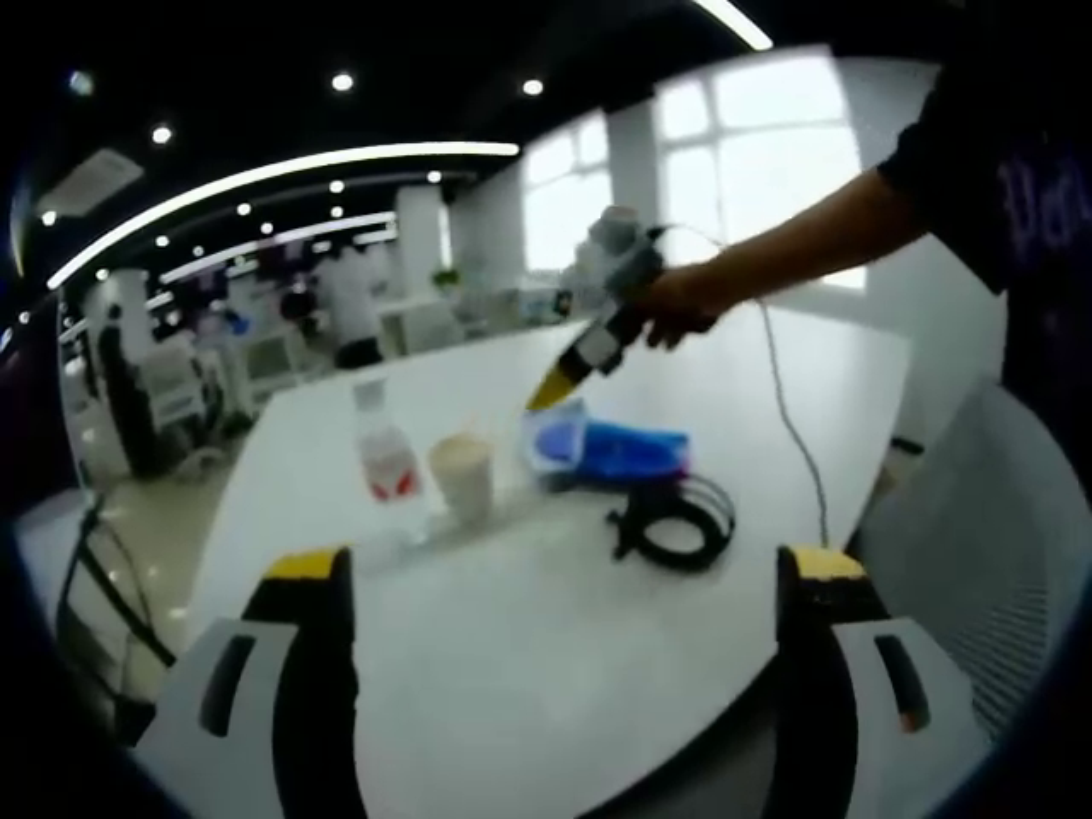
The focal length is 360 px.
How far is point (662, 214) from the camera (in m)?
2.774
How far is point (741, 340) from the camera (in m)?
1.084
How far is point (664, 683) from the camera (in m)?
0.187
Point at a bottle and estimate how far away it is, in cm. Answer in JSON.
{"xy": [388, 461], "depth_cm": 29.7}
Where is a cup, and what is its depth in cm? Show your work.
Position in the image: (461, 459)
Endpoints: (435, 478), (490, 478)
Span in the image = 490 - 435 = 55 px
Physical span ≈ 5.6 cm
Distance = focal length × physical span / span in the image = 360 × 5.6 / 55 = 36.7 cm
